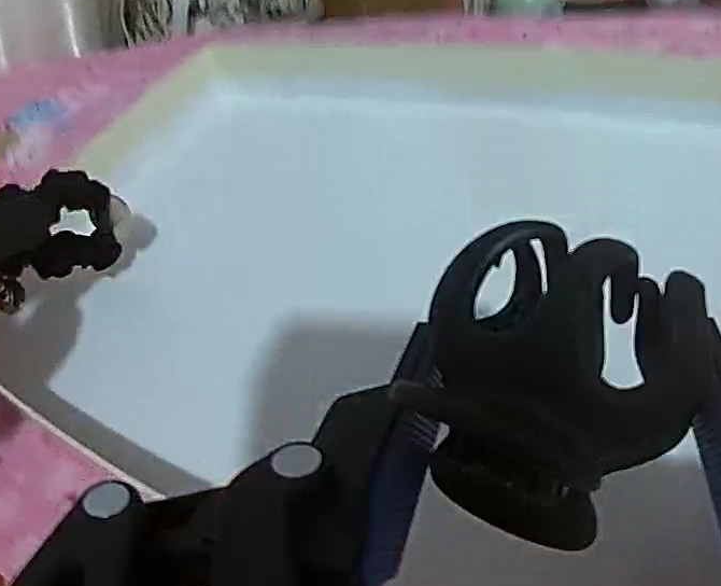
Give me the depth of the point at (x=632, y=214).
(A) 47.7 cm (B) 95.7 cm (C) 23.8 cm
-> C
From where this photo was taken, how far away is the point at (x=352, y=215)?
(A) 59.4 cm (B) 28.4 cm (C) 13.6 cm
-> B
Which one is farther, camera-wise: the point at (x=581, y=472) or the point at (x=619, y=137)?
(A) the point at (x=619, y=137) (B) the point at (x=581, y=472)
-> A
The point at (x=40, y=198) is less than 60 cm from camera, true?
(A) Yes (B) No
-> A
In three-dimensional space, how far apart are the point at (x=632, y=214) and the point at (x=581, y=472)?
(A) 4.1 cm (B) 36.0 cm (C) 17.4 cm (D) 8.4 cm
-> C
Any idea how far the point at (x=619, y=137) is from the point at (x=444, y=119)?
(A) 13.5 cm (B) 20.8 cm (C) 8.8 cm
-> C
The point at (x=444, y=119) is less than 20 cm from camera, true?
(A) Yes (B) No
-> B
